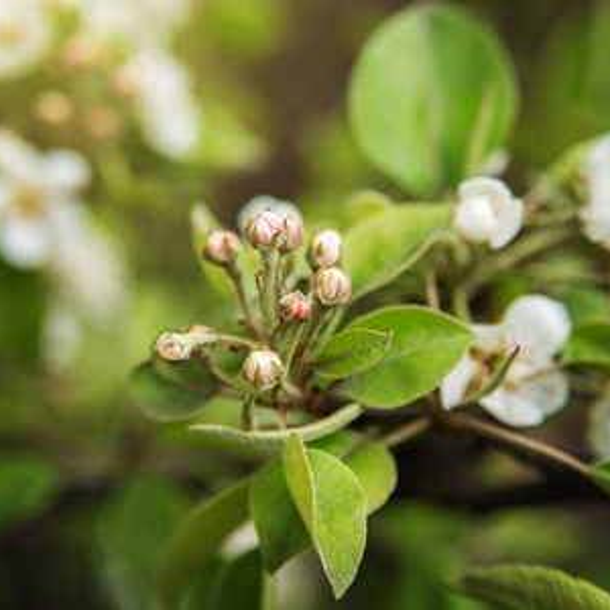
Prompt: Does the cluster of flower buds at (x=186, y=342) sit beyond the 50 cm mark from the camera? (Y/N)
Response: N

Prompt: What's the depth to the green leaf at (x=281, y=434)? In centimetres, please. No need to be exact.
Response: 26

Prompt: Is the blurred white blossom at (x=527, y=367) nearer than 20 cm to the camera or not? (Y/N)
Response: N

